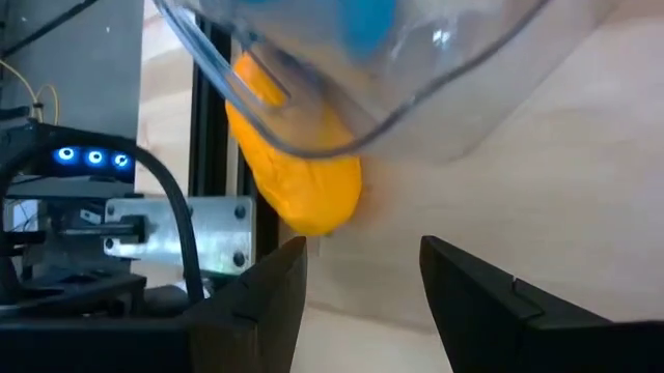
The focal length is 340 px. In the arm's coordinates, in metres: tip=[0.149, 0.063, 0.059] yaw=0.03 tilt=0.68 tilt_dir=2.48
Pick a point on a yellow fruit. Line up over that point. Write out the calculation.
Yellow fruit: at (309, 188)
Going straight down, the gripper lands at: (433, 233)
Offset right in the picture ~ -0.049 m
Offset up in the picture ~ 0.023 m
Picture right, in the arm's axes = (cos(yaw), sin(yaw)) = (cos(0.03), sin(0.03)) = (1.000, 0.030)
Picture up, in the arm's axes = (-sin(yaw), cos(yaw)) = (-0.030, 1.000)
Move = offset right * picture right + offset up * picture up = -0.049 * (1.000, 0.030) + 0.023 * (-0.030, 1.000) = (-0.050, 0.022) m
Goal = tip + move = (0.149, 0.063) + (-0.050, 0.022) = (0.099, 0.085) m
Distance to move = sqrt((-0.050)**2 + 0.022**2) = 0.055 m
Lined up before moving (within 0.02 m)? 0.055 >= 0.02, so no
